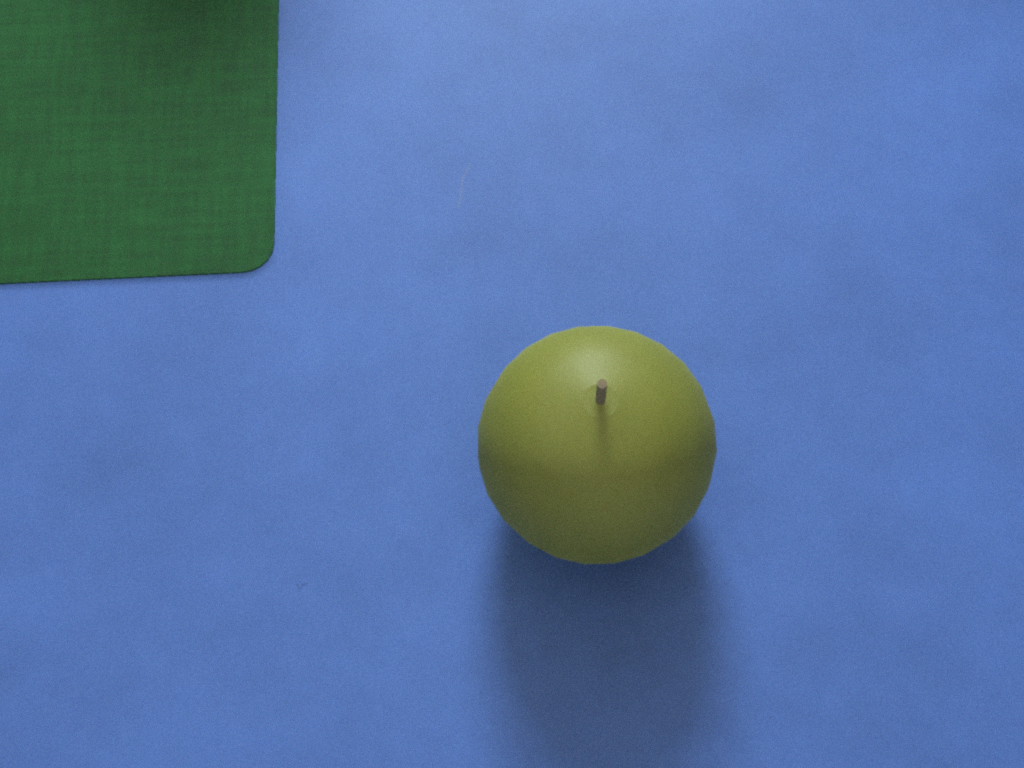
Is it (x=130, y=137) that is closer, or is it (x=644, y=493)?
(x=644, y=493)

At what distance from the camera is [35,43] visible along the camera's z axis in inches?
20.04

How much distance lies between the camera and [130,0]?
0.516m

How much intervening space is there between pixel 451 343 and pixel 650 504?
0.097m

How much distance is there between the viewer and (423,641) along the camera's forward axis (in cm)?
42.7

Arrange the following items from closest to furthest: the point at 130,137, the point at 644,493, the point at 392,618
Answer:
the point at 644,493
the point at 392,618
the point at 130,137

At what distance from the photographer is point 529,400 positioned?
0.397 metres

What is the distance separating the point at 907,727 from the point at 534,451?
12.5cm

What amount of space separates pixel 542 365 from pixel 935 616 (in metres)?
0.130

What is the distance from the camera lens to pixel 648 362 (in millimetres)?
401

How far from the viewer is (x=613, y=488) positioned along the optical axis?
1.277ft

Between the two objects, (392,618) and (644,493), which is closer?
(644,493)

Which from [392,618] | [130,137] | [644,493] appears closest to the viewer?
[644,493]

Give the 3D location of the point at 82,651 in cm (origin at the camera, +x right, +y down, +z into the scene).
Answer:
(-11.6, 7.2, 42.7)

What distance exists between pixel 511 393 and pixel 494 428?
0.39 inches

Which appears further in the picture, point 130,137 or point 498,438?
point 130,137

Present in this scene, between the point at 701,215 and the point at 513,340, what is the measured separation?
0.071 metres

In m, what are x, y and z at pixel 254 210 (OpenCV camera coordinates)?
(-0.079, -0.053, 0.482)

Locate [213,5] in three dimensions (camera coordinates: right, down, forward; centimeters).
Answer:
(-9.7, -12.3, 51.4)

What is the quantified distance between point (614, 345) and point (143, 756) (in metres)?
0.164

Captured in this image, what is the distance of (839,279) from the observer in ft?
1.545

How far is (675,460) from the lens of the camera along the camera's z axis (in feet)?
1.292

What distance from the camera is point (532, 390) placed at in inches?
15.66
